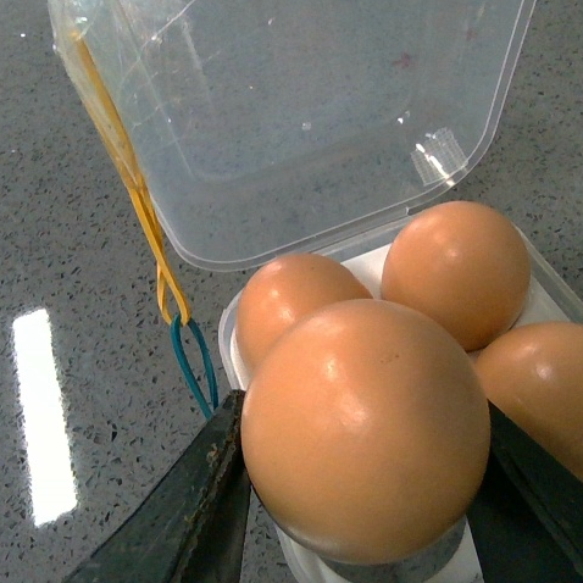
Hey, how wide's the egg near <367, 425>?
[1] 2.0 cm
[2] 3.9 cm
2
